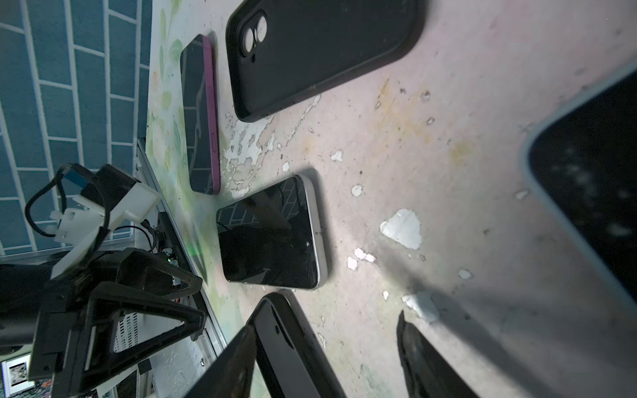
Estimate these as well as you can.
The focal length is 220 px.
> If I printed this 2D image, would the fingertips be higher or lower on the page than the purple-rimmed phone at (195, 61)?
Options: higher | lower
lower
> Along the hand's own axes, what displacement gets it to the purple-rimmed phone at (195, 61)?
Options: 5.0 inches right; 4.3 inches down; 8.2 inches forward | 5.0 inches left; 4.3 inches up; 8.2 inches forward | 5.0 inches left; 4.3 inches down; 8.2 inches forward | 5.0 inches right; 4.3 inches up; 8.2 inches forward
5.0 inches left; 4.3 inches up; 8.2 inches forward
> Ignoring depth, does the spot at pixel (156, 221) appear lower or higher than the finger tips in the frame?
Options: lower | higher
higher
